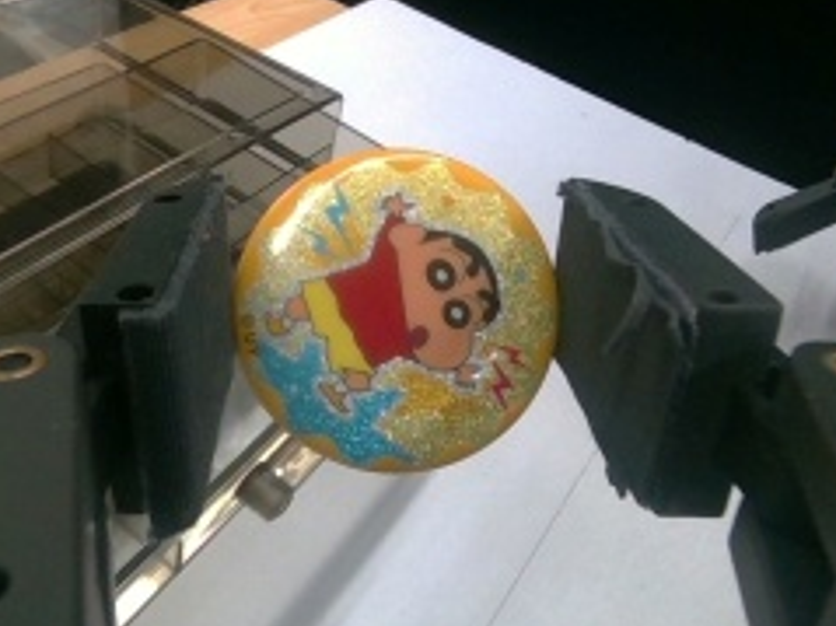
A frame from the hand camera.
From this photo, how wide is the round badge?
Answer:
4.0 centimetres.
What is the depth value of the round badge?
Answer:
9.3 centimetres.
